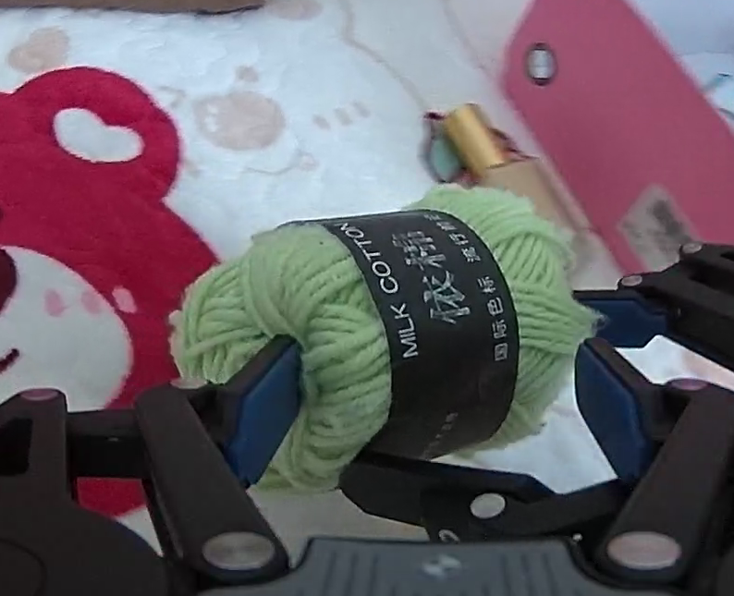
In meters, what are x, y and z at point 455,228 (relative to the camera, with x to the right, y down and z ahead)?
(0.021, -0.016, 0.161)

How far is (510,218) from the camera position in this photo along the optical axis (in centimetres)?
16.9

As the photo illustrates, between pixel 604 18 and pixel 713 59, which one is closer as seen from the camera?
pixel 604 18

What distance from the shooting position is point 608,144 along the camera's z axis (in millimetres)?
342

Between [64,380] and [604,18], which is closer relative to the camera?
[64,380]

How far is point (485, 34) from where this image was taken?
0.42m

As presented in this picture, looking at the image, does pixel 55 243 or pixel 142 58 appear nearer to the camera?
pixel 55 243

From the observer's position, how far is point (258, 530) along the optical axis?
6.7 centimetres

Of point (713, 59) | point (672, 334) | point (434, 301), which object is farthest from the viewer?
point (713, 59)

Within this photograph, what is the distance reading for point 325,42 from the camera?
1.229 ft

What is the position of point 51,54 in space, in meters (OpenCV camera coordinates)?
(-0.163, -0.116, 0.308)

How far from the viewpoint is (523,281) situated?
0.16 meters

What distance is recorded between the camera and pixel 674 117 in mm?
297

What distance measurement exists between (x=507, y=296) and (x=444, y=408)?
0.03 meters

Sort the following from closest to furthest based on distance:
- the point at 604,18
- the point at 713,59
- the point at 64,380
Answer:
the point at 64,380 < the point at 604,18 < the point at 713,59

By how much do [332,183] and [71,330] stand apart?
0.14 m

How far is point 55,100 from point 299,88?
13.0 centimetres

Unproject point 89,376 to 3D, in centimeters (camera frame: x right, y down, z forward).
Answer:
(-10.6, 3.3, 24.9)

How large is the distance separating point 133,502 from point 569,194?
28.2 cm

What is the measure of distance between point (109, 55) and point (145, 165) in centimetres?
7.1

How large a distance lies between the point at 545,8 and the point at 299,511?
0.29 m

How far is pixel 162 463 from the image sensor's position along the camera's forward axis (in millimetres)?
81

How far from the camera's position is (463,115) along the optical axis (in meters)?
0.36
